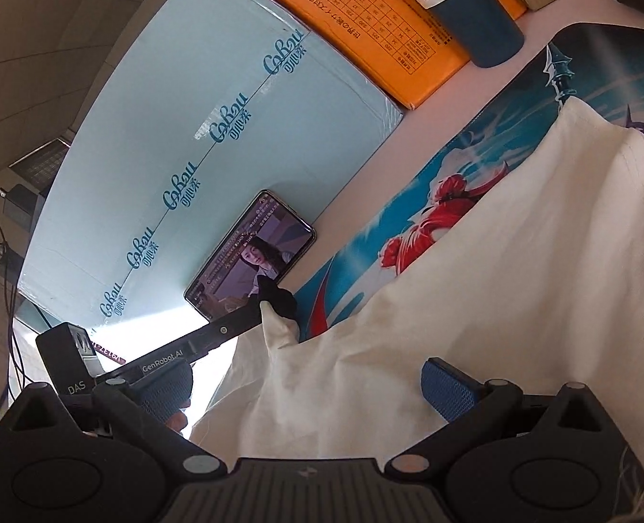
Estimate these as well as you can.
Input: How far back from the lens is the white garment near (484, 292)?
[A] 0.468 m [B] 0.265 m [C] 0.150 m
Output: C
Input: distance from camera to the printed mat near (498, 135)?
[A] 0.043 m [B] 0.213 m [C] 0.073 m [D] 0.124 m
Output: B
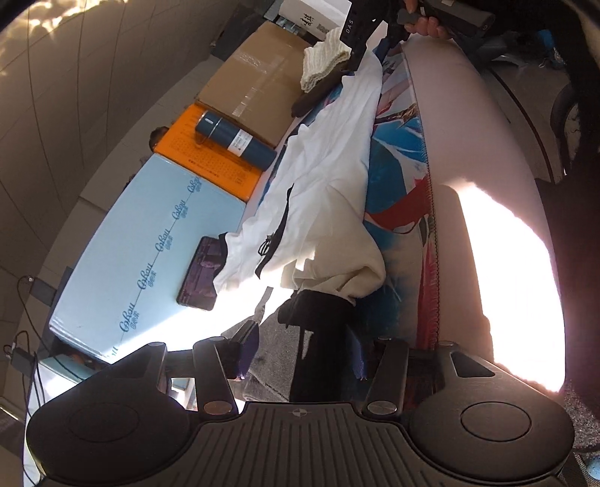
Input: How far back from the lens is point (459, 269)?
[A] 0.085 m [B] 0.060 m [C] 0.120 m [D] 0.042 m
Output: C
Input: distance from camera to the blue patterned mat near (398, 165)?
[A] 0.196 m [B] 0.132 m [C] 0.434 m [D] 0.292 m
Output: A
